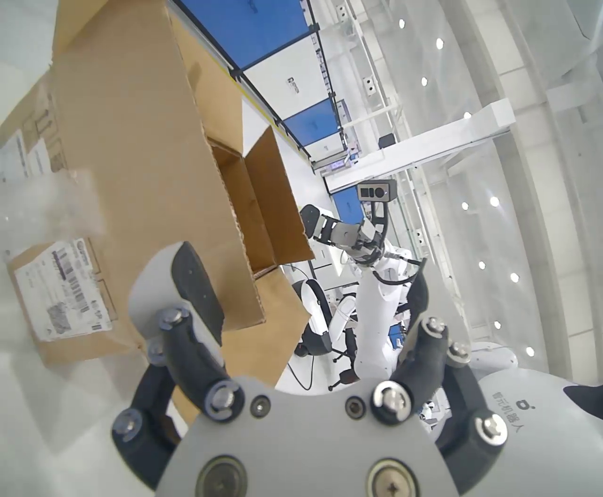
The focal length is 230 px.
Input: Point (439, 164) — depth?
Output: ~234.3in
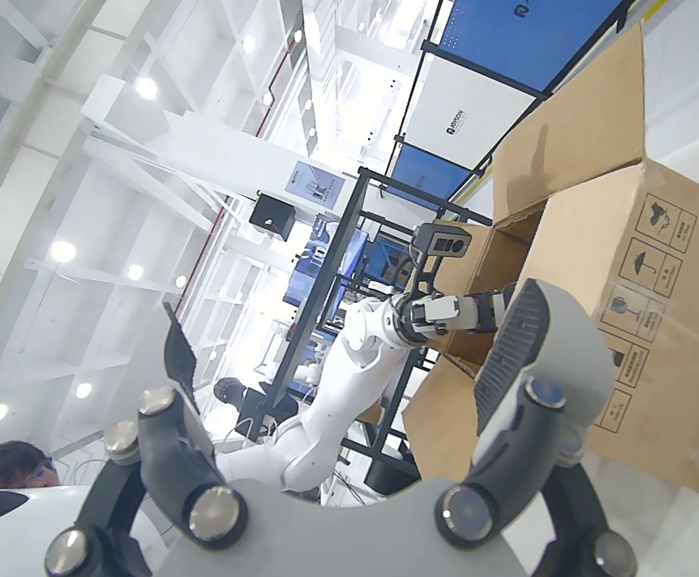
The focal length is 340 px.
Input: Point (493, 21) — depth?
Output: ~83.0in
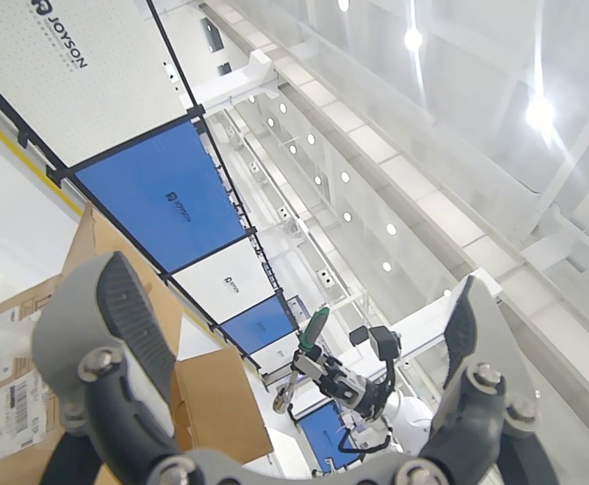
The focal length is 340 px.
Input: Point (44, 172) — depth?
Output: ~90.9in
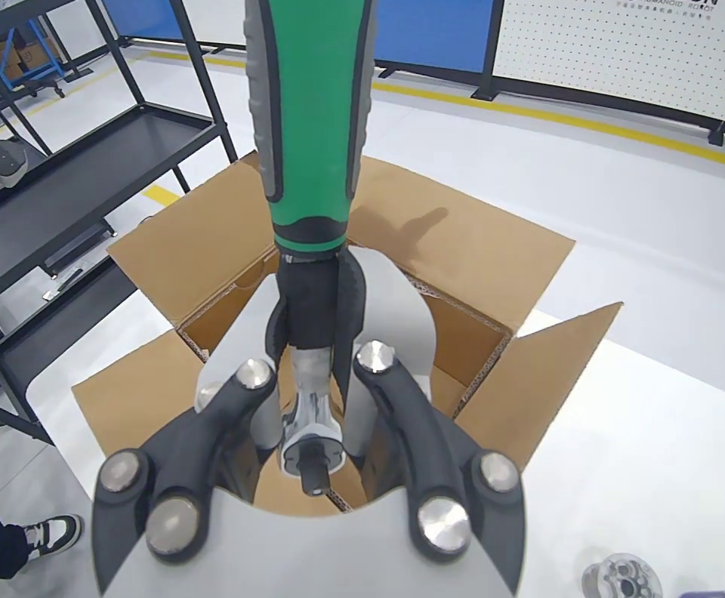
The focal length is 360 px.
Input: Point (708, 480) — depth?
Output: ~17.3in
